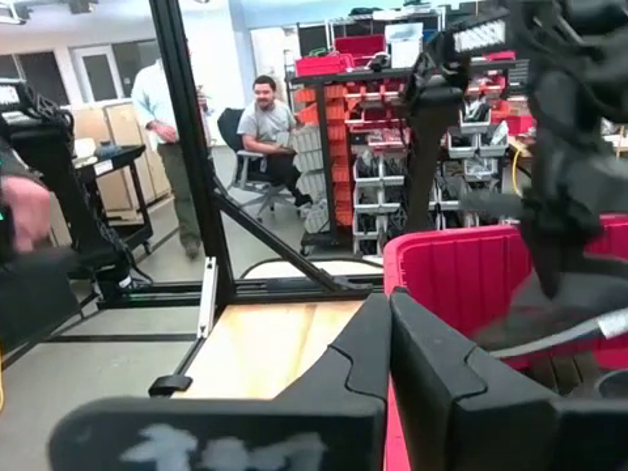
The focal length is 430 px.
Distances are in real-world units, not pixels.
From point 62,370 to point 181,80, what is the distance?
199.7 centimetres

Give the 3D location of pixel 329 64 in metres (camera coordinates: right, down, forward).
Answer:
(0.091, -0.999, 2.460)

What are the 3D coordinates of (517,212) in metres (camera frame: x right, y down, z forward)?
(0.180, -0.020, 0.359)

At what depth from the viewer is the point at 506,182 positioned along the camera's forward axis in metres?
2.30

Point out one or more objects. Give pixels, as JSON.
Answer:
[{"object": "standing person", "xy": [166, 118]}, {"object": "seated person", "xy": [267, 131]}]

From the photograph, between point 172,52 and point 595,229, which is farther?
point 172,52

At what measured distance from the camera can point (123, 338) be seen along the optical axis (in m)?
2.38

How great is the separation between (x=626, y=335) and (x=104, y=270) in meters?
0.93

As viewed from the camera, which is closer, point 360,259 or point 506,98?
point 360,259

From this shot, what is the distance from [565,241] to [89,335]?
2613mm

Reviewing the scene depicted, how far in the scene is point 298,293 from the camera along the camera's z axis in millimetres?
824

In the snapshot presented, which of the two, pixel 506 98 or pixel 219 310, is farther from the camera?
pixel 506 98

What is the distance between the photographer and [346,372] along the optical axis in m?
0.06

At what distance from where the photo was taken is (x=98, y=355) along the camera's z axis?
7.376 ft

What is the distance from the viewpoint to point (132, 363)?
7.048 ft

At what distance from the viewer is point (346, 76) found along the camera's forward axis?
232.1 centimetres

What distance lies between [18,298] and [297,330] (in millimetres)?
2275

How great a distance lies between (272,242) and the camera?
80.6 cm
